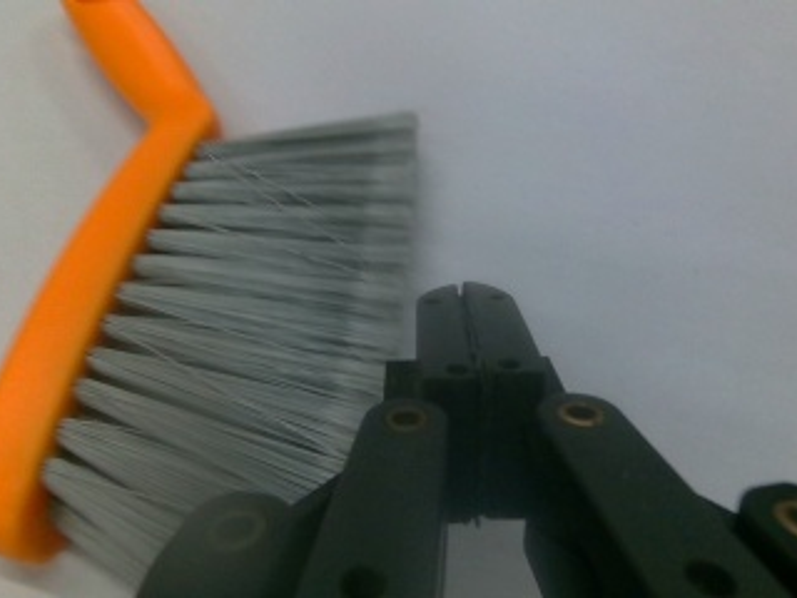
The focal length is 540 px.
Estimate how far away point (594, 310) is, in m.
0.14
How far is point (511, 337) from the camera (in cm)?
9.0
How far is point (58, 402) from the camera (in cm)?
8.8
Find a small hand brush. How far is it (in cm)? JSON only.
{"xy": [217, 355], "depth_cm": 9.7}
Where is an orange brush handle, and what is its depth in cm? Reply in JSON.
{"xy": [1, 502], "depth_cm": 9.4}
